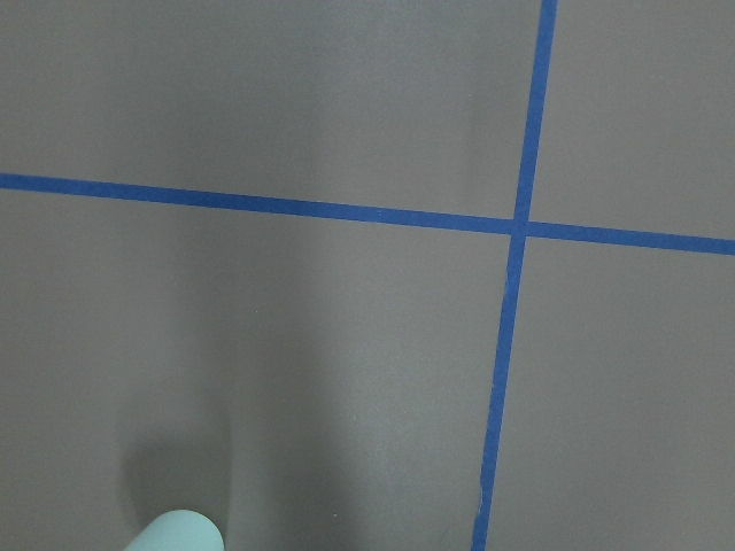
Q1. Let me know the depth of the spot at (x=237, y=231). In centimetres, please.
A1. 35.3 centimeters

Q2. Need depth of the spot at (x=458, y=320) from the camera. In centimetres, please.
A2. 36.0 centimeters

Q3. What depth does the camera see the spot at (x=369, y=452) at, in centimetres?
A3. 37.2 centimeters

